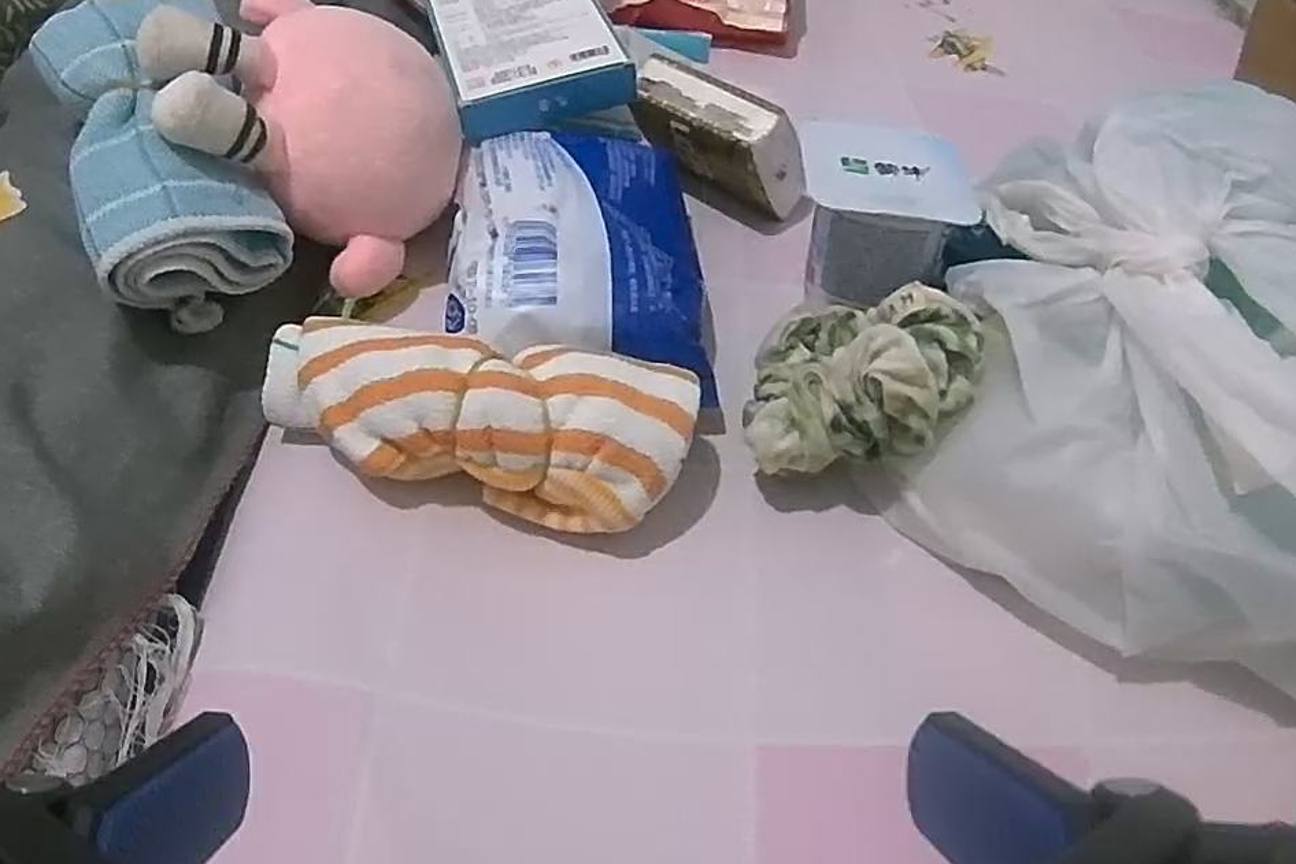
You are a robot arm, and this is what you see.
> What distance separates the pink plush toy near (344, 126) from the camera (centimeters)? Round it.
It's roughly 33 centimeters from the lens.
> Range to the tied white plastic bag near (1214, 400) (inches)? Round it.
The depth is 9 inches.
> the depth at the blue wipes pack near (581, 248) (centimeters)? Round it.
33 centimeters.
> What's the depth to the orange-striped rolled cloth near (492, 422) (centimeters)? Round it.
The orange-striped rolled cloth near (492, 422) sits about 29 centimeters away.
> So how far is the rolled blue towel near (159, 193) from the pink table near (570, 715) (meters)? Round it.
Approximately 0.20 meters.
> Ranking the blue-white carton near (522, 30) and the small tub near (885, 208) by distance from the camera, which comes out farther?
That would be the blue-white carton.
